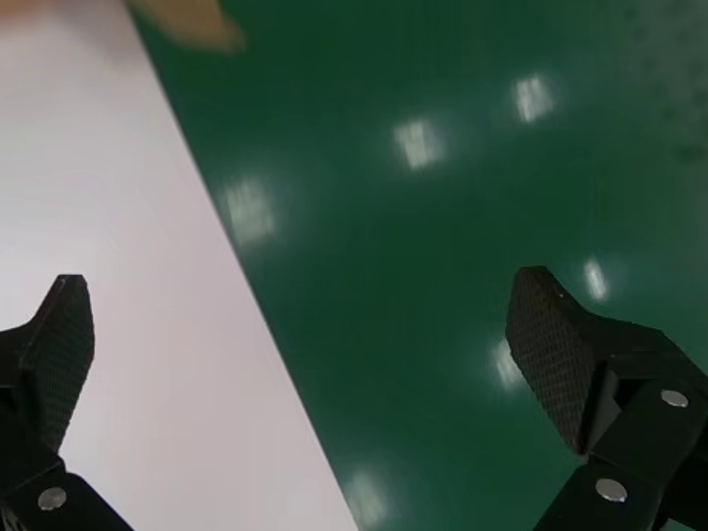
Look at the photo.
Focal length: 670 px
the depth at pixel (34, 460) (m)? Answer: 0.083 metres from the camera.
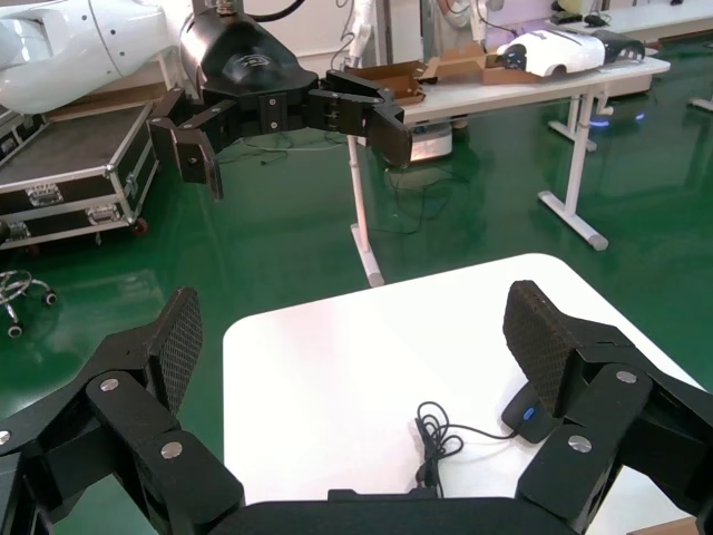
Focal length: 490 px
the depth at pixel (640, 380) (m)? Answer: 0.102 metres from the camera.
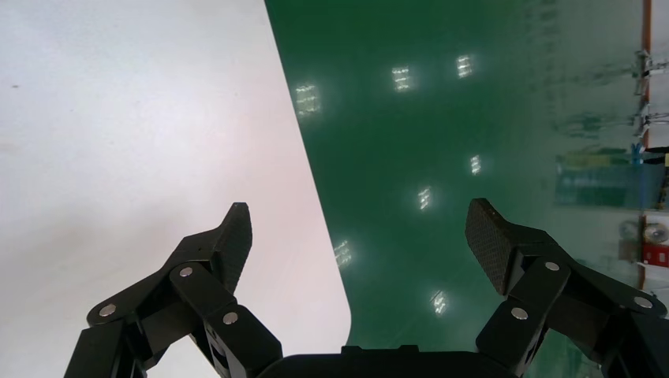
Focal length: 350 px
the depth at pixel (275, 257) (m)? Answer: 0.342 metres from the camera.
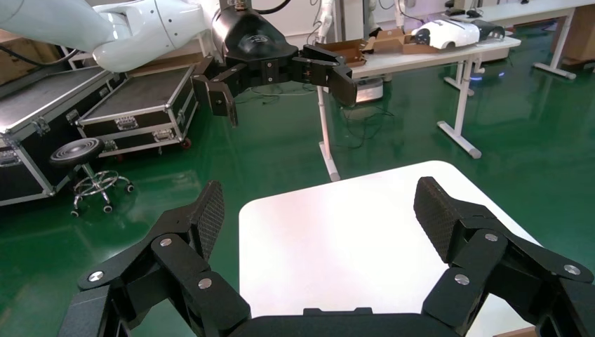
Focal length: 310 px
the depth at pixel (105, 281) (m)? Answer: 0.085 metres from the camera.
